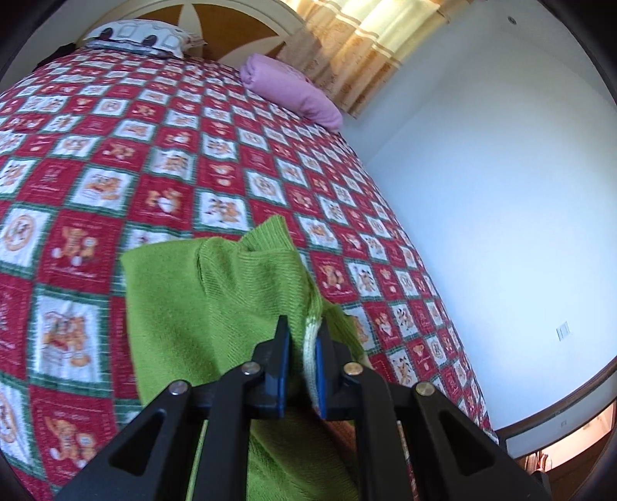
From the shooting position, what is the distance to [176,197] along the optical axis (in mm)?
292

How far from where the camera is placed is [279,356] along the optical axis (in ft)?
0.276

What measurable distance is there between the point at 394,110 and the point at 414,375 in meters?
1.998

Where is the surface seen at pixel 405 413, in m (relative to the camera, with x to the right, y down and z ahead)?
(0.035, 0.050, 0.062)

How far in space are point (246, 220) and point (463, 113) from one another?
197.0 centimetres

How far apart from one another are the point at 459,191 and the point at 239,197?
1598 mm

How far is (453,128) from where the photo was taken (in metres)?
1.335

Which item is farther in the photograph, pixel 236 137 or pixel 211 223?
pixel 236 137

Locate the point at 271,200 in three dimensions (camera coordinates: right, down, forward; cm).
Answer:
(-5.3, -11.3, 41.7)

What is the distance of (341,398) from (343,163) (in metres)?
0.916

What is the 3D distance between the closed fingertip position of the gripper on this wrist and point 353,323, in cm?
25.4

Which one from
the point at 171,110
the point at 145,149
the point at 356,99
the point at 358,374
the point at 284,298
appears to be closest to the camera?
the point at 358,374

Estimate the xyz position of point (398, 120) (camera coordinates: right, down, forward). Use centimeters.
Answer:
(85.1, -125.3, 166.4)

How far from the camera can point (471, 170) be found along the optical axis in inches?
49.17

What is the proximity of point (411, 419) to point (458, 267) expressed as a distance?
1.614 m

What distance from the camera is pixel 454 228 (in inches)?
53.36

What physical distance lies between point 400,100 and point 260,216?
1.908 m

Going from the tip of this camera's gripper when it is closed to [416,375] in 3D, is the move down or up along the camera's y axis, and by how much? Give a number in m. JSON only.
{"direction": "down", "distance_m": 0.179}

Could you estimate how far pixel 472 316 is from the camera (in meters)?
1.195

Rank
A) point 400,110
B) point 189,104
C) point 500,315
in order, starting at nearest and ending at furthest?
point 189,104 < point 500,315 < point 400,110

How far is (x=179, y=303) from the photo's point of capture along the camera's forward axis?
147mm

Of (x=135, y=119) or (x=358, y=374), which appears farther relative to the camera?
(x=135, y=119)

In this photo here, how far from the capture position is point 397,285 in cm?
53.6

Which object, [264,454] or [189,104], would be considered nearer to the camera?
[264,454]

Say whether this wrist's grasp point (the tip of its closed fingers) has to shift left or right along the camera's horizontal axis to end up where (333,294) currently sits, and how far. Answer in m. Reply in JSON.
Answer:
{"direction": "right", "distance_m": 0.053}

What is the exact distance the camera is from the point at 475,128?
1.176 meters

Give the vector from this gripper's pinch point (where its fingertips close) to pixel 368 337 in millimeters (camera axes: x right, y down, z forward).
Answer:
(110, 86, 234)
